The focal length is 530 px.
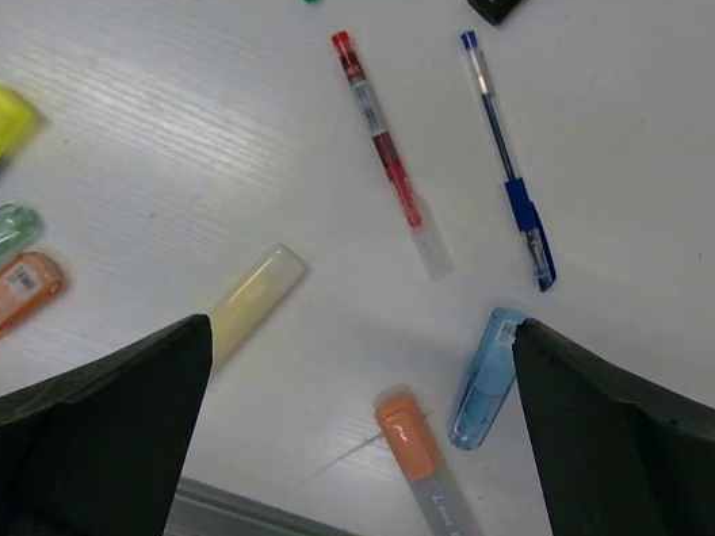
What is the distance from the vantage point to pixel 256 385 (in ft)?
1.006

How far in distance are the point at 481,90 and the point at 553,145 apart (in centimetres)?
5.2

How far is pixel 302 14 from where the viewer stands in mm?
286

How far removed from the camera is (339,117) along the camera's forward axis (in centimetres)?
29.2

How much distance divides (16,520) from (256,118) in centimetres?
24.7

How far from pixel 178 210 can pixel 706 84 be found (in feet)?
1.007

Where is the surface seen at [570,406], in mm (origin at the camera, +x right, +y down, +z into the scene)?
(42, 27, 103)

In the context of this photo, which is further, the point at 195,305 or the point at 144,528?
the point at 195,305

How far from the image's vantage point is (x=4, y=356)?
11.98 inches

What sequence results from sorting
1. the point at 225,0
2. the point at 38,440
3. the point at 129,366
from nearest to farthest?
the point at 38,440 < the point at 129,366 < the point at 225,0

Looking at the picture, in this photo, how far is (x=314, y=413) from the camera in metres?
0.309

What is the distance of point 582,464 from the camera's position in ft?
0.317

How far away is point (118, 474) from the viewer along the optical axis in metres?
0.101

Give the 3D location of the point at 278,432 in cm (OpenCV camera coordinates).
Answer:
(-4.6, 9.5, 31.0)

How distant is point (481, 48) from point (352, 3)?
0.074 metres

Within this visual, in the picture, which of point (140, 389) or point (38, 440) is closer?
point (38, 440)

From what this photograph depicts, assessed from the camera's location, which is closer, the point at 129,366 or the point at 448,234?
the point at 129,366

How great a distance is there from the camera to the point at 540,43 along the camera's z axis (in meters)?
0.288

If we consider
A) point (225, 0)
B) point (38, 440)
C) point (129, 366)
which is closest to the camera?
point (38, 440)

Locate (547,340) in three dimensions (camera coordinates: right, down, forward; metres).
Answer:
(0.044, 0.017, 0.120)

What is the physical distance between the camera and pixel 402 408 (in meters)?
0.296

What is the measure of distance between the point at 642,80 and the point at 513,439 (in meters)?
0.220

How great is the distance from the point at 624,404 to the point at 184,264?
0.258m
